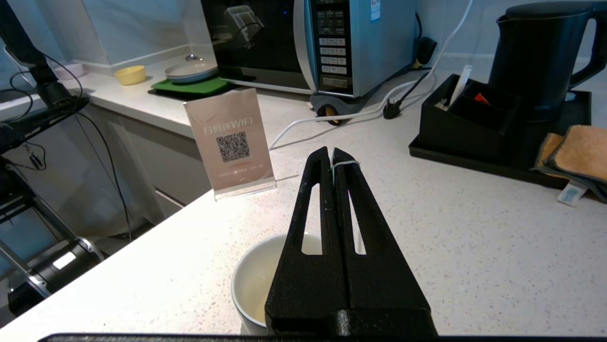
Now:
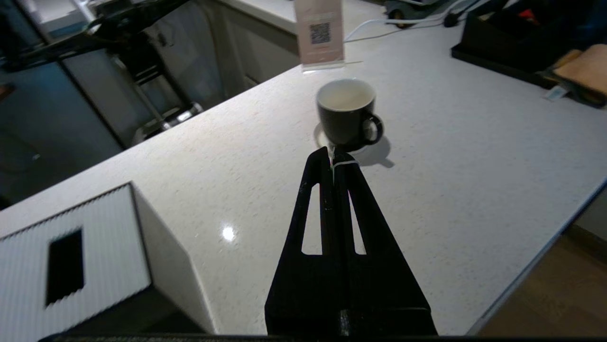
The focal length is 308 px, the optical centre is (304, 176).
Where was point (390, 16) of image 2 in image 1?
[319, 113]
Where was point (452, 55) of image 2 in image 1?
[411, 153]
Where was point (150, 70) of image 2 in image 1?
[11, 204]
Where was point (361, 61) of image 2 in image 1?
[297, 174]
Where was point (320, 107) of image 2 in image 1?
[245, 316]
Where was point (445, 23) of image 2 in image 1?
[384, 115]
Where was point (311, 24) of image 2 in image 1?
[219, 137]
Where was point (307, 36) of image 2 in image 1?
[215, 153]
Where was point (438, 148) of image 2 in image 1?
[466, 325]
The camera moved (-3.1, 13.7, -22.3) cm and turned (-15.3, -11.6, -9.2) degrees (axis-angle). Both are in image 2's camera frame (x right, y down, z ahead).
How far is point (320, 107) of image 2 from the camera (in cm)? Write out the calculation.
In image 1: (245, 316)
Lens distortion: small
With the camera's turn undone = (245, 316) rotated by (15.3, 11.6, 9.2) degrees = (297, 219)
Parallax in y = 219 - 107 = 112 px
Pixels from centre = 219 - 176 = 43 px
Depth = (focal length * move down - pixels from centre * move ahead) / parallax = (308 * 13.7 - 43 * (-22.3)) / 112 = (4219.6 - (-958.9)) / 112 = 5178.5 / 112 = 46.2 cm
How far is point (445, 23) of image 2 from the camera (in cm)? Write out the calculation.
In image 1: (384, 115)
Lens distortion: small
With the camera's turn undone = (384, 115) rotated by (15.3, 11.6, 9.2) degrees = (485, 35)
Parallax in x = 485 - 445 = 40 px
Pixels from centre = 485 - 304 = 181 px
Depth = (focal length * move right - pixels from centre * move ahead) / parallax = (308 * (-3.1) - 181 * (-22.3)) / 40 = (-954.8 - (-4036.3)) / 40 = 3081.5 / 40 = 77.0 cm
